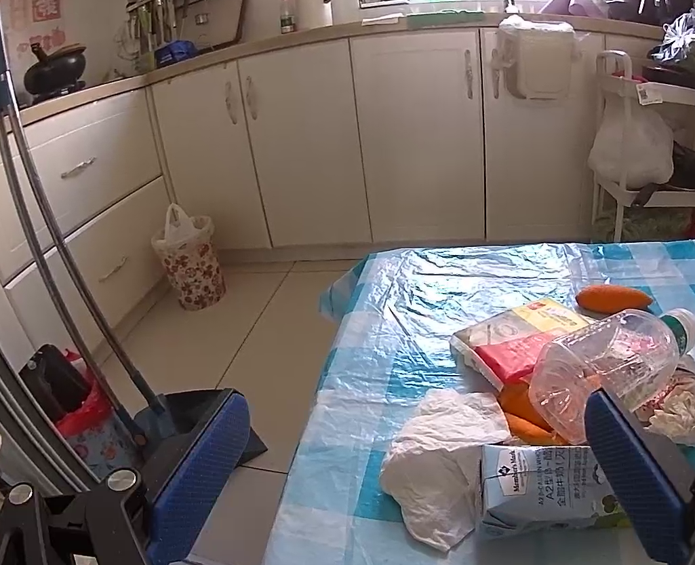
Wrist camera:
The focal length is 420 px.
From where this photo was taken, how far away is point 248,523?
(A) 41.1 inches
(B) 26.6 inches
B
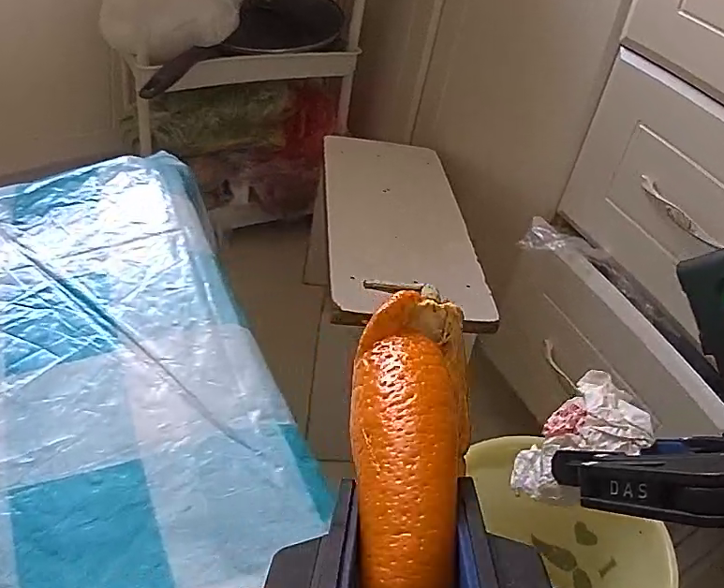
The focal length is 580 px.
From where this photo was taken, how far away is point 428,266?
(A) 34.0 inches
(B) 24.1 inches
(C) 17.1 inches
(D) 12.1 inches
B
